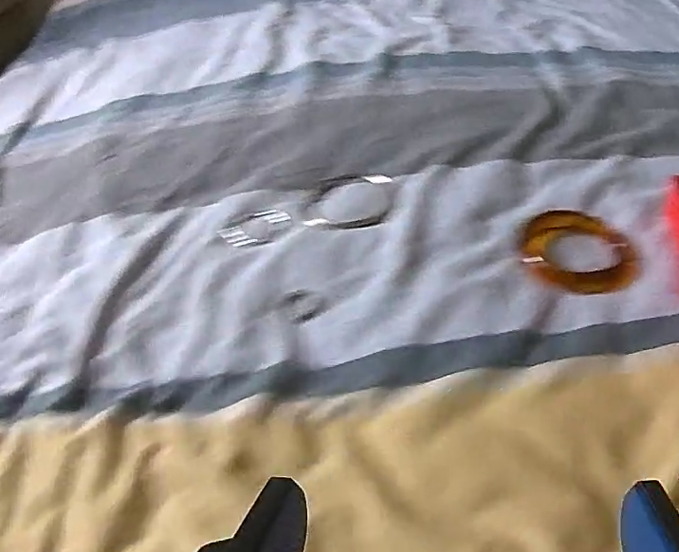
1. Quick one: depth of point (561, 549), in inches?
approximately 8.6 in
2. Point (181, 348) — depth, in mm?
approximately 360 mm
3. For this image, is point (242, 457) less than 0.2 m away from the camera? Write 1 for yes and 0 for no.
0
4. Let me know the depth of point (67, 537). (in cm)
approximately 27.3 cm
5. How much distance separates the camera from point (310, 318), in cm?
approximately 36.0 cm
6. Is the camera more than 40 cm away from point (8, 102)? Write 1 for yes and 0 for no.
1
